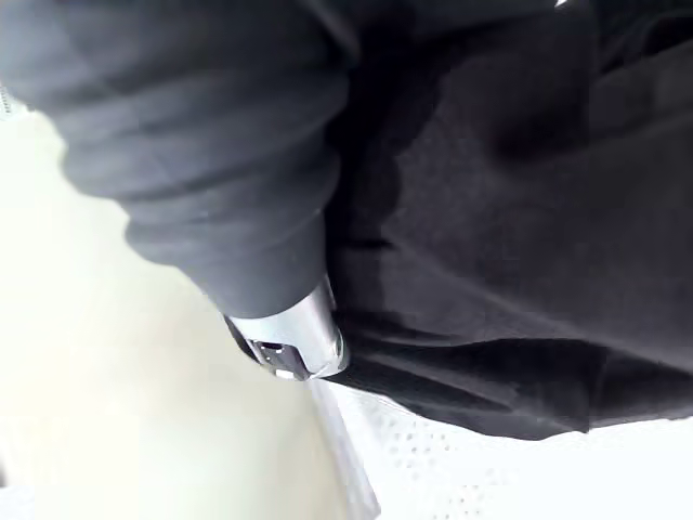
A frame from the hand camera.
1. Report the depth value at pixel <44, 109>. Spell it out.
Four centimetres
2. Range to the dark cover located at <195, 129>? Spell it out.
Four centimetres
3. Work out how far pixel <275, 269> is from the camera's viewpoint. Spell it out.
Six centimetres
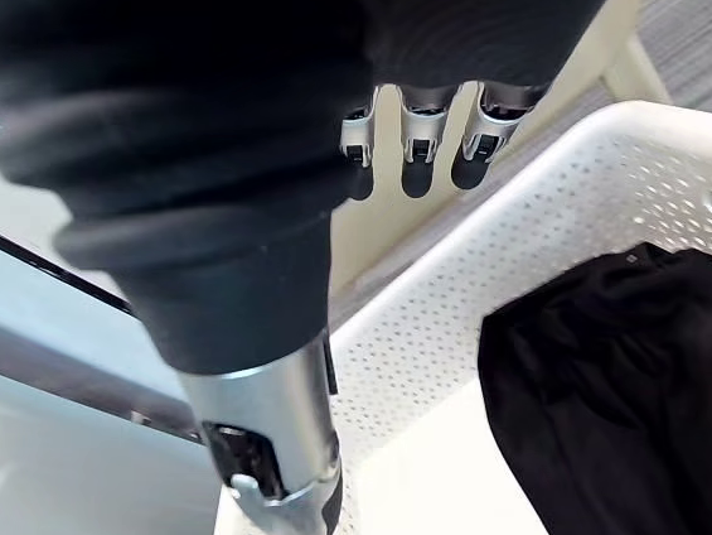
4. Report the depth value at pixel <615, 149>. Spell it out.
Twenty-two centimetres
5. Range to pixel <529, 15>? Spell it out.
Seven centimetres
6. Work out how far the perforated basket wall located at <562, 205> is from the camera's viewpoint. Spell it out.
Twenty-four centimetres
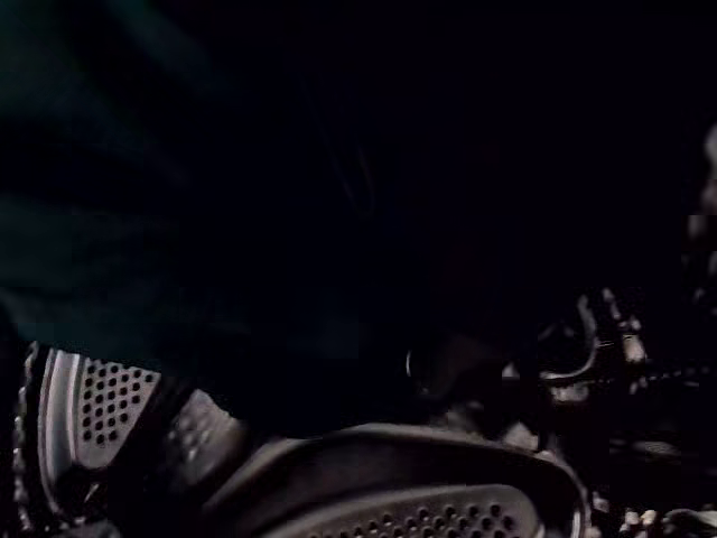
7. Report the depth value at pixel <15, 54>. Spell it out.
Four centimetres
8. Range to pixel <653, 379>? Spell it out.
Nine centimetres
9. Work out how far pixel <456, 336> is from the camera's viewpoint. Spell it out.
Ten centimetres
